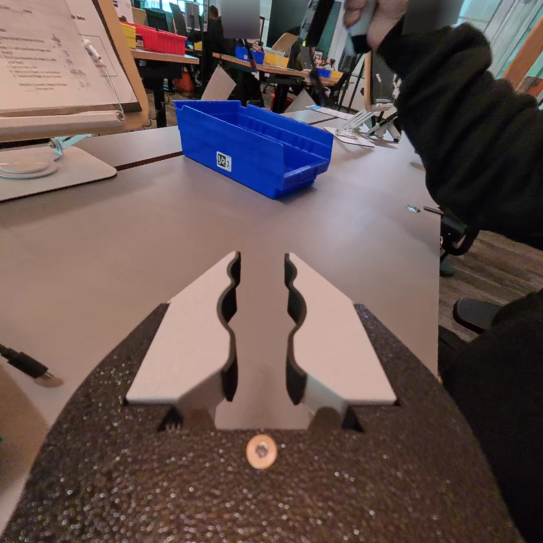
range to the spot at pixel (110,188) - 0.41 metres
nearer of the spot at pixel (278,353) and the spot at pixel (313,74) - the spot at pixel (278,353)
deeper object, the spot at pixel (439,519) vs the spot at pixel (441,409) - the spot at pixel (441,409)
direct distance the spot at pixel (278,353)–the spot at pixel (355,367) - 0.18 metres
